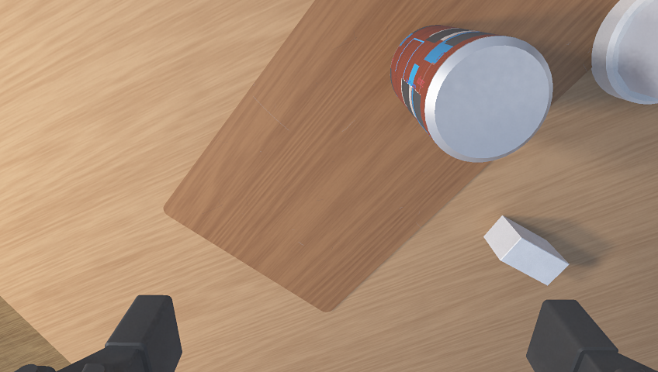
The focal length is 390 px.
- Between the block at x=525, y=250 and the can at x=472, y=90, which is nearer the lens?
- the can
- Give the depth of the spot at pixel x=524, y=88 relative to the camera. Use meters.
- 0.195 meters
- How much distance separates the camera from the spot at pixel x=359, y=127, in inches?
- 12.9 inches
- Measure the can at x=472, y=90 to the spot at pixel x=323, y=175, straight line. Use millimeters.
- 175 millimeters
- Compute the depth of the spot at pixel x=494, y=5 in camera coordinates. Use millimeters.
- 290 millimeters
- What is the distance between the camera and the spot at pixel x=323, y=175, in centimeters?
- 34.6 centimeters
